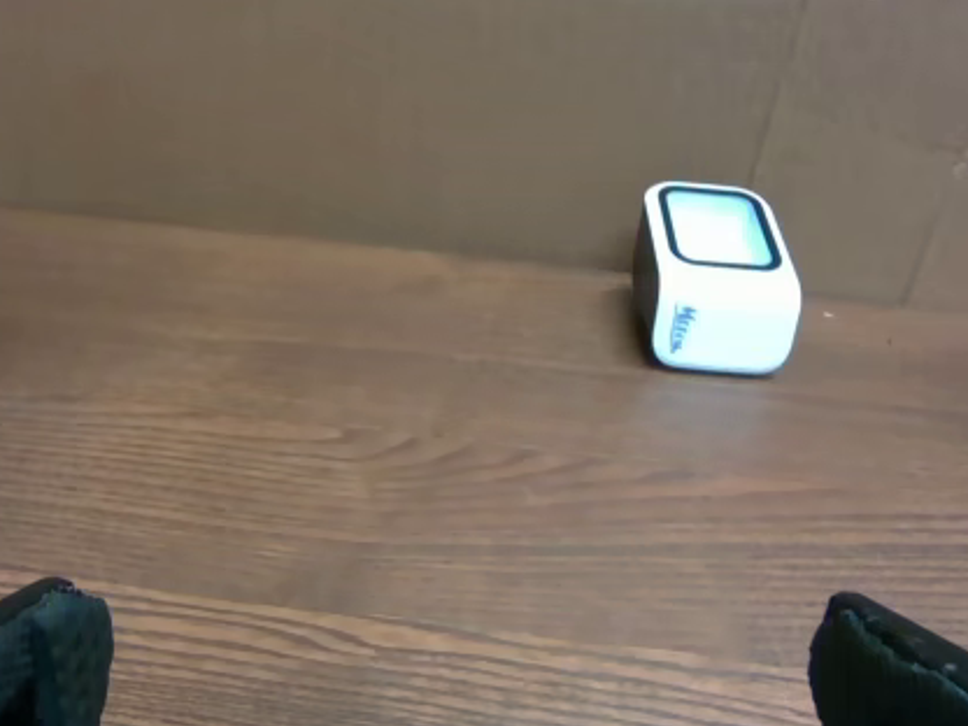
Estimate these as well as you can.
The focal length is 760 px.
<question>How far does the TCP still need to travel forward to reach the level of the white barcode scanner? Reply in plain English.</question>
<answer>The forward distance from the fingertips along the gripper's axis to the white barcode scanner is 14.7 inches.</answer>
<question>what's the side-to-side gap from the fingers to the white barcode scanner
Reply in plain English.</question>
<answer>Taken left-right from the claw, the white barcode scanner is located 6.4 inches right.</answer>
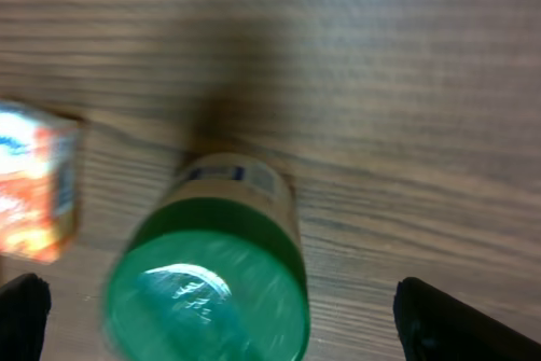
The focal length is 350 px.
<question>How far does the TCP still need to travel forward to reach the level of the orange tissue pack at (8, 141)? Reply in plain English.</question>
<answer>The forward distance from the fingertips along the gripper's axis to the orange tissue pack is 2.8 inches.</answer>
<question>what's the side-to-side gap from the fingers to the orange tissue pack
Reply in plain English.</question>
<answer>Taken left-right from the claw, the orange tissue pack is located 3.9 inches left.</answer>
